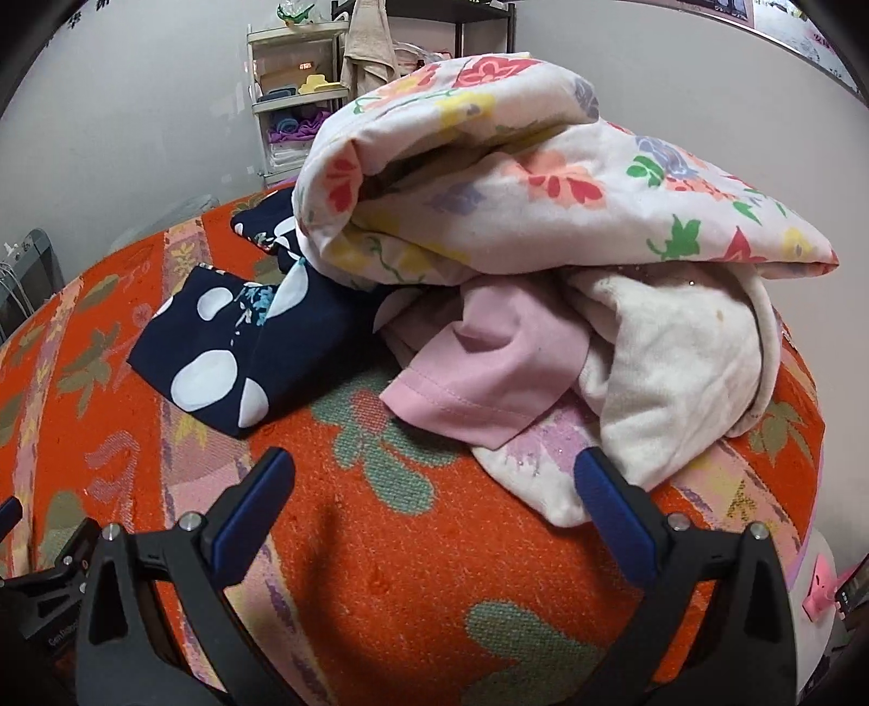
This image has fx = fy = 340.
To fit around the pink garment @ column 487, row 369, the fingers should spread 85 mm.
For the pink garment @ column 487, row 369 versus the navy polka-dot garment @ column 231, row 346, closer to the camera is the pink garment.
